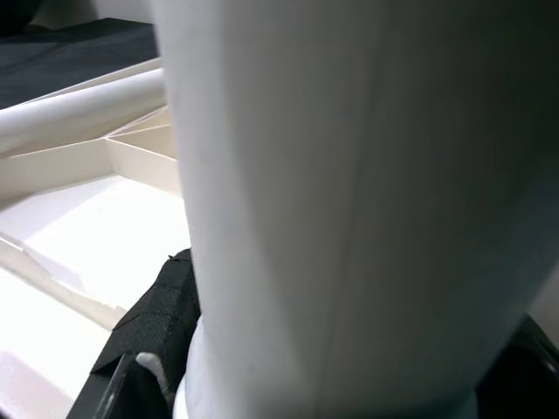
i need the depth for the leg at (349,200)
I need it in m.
The leg at (349,200) sits about 0.043 m away.
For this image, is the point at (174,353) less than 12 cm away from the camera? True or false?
True.
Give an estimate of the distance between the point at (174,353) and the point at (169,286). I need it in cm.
Around 1.4 cm.
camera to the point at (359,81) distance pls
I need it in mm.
Approximately 38 mm.
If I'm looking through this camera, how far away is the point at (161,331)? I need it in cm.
Approximately 6.3 cm.
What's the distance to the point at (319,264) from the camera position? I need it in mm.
Its depth is about 47 mm.
